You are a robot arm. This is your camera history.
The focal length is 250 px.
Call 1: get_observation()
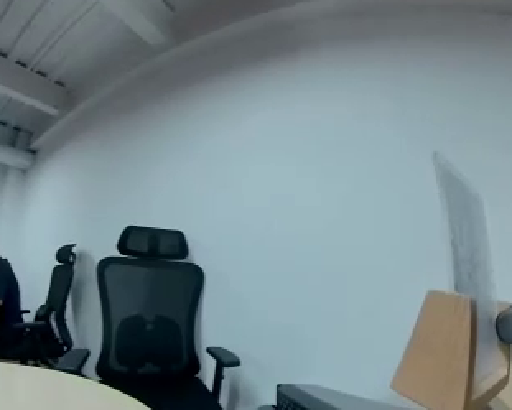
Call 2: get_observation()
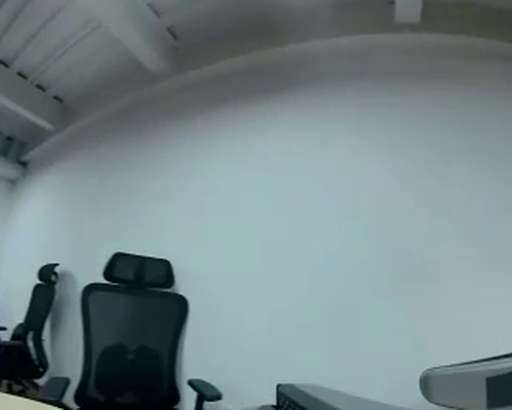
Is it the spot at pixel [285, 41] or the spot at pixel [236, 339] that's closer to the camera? Measured from the camera, the closer of the spot at pixel [285, 41] and the spot at pixel [236, 339] is the spot at pixel [236, 339].
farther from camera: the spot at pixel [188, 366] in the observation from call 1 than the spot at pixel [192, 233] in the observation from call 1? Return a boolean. False
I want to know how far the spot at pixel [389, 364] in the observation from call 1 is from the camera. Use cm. Measured from the camera, the spot at pixel [389, 364] in the observation from call 1 is 75.1 centimeters away.
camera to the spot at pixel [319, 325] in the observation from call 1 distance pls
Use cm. The depth of the spot at pixel [319, 325] in the observation from call 1 is 91.5 centimeters.
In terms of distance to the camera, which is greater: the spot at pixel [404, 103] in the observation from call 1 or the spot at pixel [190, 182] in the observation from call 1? Of the spot at pixel [404, 103] in the observation from call 1 and the spot at pixel [190, 182] in the observation from call 1, the one farther from the camera is the spot at pixel [190, 182] in the observation from call 1.
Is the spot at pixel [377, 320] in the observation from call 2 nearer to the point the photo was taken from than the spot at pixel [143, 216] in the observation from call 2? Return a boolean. True
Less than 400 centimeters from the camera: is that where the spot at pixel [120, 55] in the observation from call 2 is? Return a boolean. True
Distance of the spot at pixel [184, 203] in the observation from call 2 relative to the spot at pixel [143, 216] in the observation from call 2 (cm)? A string stretched from the spot at pixel [143, 216] in the observation from call 2 to the spot at pixel [184, 203] in the observation from call 2 would measure 31.8 centimeters.
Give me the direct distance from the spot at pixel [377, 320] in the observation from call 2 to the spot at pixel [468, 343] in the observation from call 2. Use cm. Going straight from the spot at pixel [377, 320] in the observation from call 2 to the spot at pixel [468, 343] in the observation from call 2 covers 39.7 centimeters.
